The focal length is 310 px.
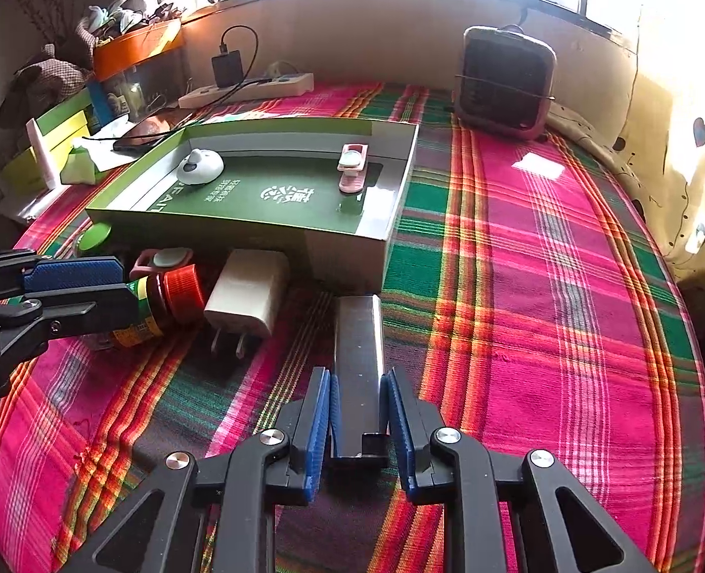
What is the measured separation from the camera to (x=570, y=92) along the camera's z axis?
0.354 meters

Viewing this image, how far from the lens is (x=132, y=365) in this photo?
13.2 cm

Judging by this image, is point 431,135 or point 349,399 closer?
point 349,399

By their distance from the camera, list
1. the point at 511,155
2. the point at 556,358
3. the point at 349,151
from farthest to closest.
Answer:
the point at 511,155 → the point at 349,151 → the point at 556,358

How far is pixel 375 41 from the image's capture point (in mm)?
420

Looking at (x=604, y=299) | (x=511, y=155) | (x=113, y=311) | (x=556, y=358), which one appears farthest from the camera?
(x=511, y=155)

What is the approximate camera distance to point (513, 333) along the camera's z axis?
0.459 feet

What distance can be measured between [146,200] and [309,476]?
0.904ft

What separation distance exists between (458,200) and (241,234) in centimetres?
15.3

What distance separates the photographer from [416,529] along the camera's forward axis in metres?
0.086

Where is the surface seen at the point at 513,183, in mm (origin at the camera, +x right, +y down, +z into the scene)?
(140, -91, 235)

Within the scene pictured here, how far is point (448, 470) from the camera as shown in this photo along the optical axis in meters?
0.067

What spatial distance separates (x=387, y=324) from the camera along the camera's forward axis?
0.147 meters

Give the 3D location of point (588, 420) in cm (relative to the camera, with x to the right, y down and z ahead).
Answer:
(11.2, 6.2, 10.5)

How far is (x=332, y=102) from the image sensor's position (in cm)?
38.2

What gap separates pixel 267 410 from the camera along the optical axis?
0.120 m

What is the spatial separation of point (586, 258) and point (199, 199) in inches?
11.78

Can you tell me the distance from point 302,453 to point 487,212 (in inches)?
7.82

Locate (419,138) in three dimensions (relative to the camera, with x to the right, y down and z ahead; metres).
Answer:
(0.068, -0.153, 0.289)

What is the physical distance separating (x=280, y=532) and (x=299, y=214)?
0.593 ft

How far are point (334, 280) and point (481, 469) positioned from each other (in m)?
0.118

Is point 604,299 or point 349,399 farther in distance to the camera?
point 604,299

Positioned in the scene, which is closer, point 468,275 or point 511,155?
point 468,275
